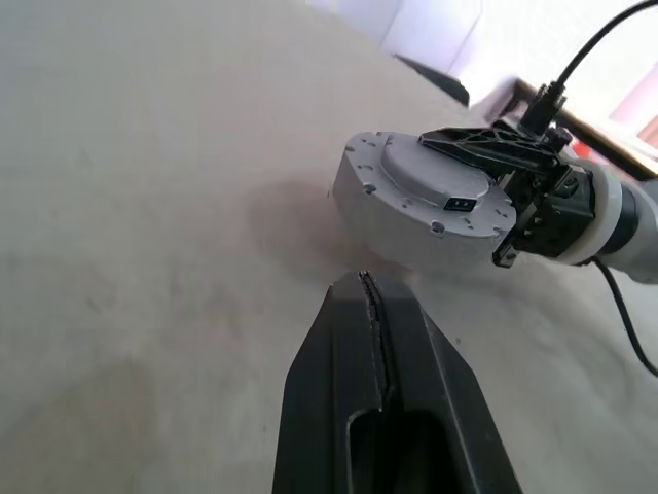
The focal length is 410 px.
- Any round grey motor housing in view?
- yes
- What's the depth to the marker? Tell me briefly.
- There isn't a marker in this view.
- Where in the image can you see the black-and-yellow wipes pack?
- I can't spot any black-and-yellow wipes pack.
